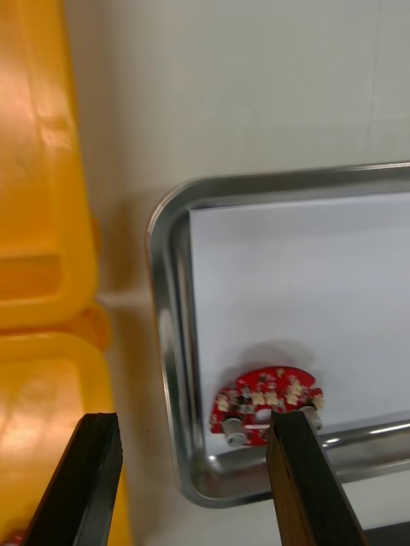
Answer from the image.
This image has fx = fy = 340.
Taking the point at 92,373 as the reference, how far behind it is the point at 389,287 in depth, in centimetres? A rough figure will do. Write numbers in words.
nine centimetres
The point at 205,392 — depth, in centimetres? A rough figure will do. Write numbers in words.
twenty-seven centimetres
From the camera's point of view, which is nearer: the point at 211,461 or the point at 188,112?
the point at 188,112
